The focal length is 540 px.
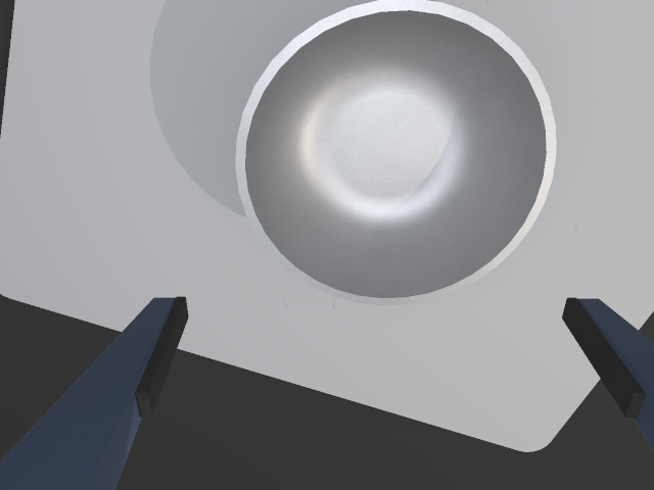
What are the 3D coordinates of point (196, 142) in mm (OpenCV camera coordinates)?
(-47, -37, 196)

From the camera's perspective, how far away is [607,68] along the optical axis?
183 millimetres

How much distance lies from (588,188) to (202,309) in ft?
0.52

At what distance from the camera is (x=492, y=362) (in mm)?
240

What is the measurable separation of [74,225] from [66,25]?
74 millimetres

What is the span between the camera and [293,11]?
17.6cm

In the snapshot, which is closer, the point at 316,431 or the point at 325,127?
the point at 325,127

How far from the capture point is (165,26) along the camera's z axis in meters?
0.18

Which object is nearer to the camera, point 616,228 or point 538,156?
point 538,156

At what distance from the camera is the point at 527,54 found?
0.594 ft

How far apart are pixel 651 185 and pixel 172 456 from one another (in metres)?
0.25

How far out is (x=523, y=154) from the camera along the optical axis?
0.17 meters

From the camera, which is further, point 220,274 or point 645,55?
point 220,274

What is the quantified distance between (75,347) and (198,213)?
0.301 feet

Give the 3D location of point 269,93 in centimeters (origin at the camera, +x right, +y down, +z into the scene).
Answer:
(-1.7, -4.6, 16.3)

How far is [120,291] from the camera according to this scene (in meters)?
0.23

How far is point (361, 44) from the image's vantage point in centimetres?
16.9

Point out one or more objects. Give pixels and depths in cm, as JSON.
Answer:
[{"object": "bowl", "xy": [395, 151], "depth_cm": 19.3}]
